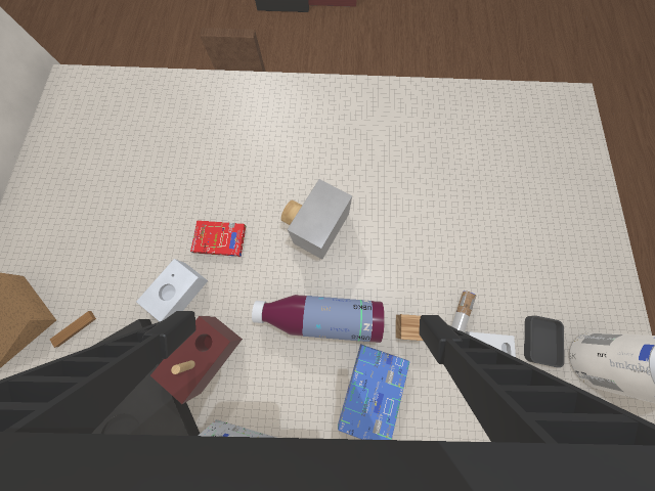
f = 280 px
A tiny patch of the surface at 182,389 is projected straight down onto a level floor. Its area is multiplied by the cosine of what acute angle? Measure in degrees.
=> about 0 degrees
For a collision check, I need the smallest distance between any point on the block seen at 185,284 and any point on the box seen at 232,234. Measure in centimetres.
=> about 2 cm
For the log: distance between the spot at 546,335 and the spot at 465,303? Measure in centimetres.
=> about 13 cm
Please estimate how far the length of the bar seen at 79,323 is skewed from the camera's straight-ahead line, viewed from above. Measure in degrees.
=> about 51 degrees
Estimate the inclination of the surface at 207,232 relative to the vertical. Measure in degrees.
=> about 90 degrees
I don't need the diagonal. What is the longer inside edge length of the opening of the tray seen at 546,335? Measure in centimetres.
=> about 6 cm
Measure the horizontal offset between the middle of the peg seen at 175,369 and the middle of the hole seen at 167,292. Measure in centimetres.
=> about 11 cm
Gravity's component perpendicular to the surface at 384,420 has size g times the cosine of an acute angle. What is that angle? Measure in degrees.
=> about 0 degrees
